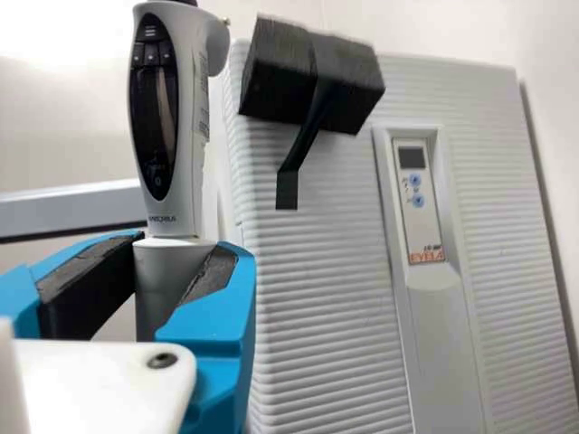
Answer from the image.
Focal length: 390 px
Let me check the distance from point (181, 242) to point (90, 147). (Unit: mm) 1097 mm.
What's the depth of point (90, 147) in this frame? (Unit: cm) 107.6 cm.
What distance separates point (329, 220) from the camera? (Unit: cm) 33.7 cm.
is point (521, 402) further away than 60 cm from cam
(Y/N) N.
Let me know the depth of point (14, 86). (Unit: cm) 108.6 cm.
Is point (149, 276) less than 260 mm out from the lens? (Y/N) Y.
